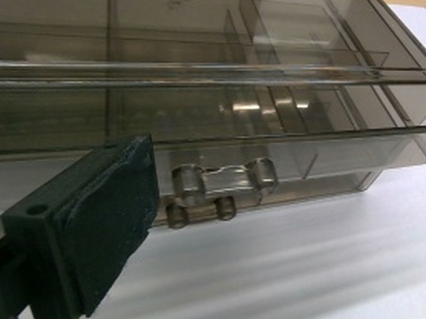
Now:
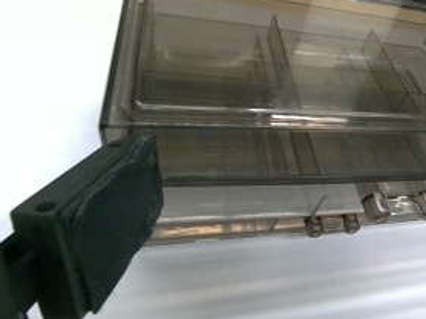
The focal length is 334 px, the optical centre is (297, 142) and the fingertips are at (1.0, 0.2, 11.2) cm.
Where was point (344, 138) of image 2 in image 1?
[170, 96]
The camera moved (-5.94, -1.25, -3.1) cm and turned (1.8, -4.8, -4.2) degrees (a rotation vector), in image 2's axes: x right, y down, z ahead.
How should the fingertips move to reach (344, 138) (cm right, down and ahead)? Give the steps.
In image 1: (170, 96)
Lens distortion: small
Without the rotation = (170, 96) rotated by (-1.8, 4.8, 4.2) degrees = (205, 100)
Shift in x = 205 - 344 = -139 px
Pixels from centre = 205 - 297 = -92 px
Depth = (focal length * move right - pixels from centre * move ahead) / shift = (334 * (-5.94) - (-92) * (-3.1)) / (-139) = (-1983.96 - 285.2) / (-139) = -2269.16 / (-139) = 16.3 cm
Right of the camera = (x - centre x) * depth / focal length = (344 - 297) * 16.3 / 334 = 2.3 cm
Down from the camera = (y - centre y) * depth / focal length = (138 - 142) * 16.3 / 334 = -0.2 cm
From the fingertips = (right, down, depth) - fingertips = (2.3, -0.2, 16.3) - (1.0, 0.2, 11.2) = (1.3, -0.4, 5.1) cm
Between the fingers? no
